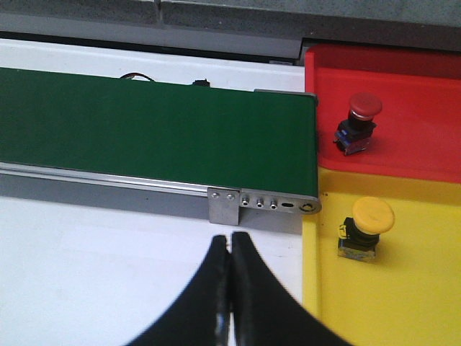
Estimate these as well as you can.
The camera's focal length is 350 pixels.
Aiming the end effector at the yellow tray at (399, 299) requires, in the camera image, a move down.
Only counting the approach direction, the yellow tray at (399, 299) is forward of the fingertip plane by 19 cm.
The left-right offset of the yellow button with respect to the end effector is 13 cm to the right.
